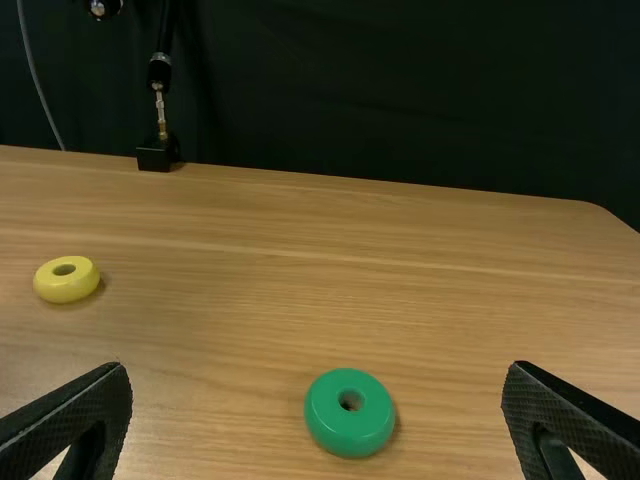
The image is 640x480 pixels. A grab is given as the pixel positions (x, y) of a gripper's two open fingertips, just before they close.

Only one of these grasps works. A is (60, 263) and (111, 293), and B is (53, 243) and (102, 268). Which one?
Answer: A

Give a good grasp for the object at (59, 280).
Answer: [[21, 298], [113, 273]]

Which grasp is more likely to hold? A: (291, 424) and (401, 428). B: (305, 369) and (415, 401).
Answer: A

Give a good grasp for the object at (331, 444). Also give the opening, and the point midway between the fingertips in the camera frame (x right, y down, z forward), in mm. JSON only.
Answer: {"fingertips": [[289, 401], [408, 436]], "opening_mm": 79, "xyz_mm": [22, 115, 251]}

